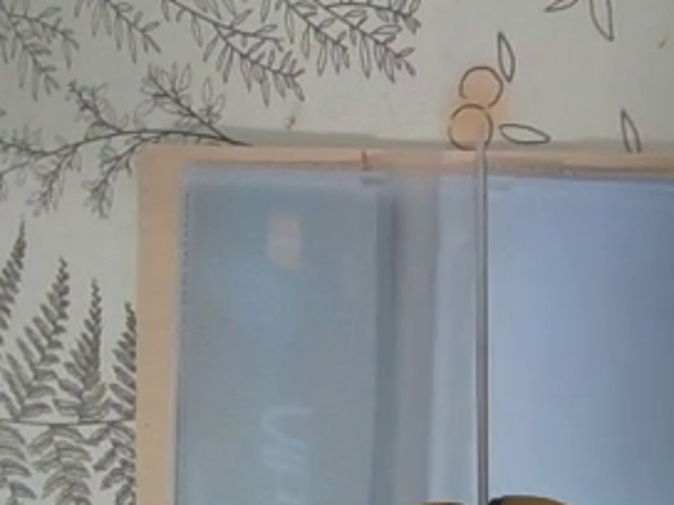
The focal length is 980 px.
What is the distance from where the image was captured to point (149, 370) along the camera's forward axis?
24.0 cm

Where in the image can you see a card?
[484,313]

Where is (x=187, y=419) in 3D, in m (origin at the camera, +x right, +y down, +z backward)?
(-0.033, 0.038, -0.233)

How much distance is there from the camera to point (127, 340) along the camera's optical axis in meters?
0.245

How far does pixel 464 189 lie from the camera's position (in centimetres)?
18.4

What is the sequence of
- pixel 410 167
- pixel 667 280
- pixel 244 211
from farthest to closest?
pixel 244 211, pixel 410 167, pixel 667 280

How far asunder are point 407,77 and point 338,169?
0.024 m

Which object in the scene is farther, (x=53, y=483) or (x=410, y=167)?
(x=53, y=483)

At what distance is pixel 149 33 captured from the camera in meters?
0.236

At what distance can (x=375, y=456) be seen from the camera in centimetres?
20.0

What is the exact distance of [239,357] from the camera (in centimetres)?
22.3

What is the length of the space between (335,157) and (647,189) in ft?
0.220

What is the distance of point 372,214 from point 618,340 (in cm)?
5.6

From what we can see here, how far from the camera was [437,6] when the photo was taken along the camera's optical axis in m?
0.189

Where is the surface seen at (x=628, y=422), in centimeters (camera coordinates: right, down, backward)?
(5.1, 3.0, -16.8)

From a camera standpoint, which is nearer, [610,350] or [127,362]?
[610,350]

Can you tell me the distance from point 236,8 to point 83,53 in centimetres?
5.1

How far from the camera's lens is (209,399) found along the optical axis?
228 millimetres
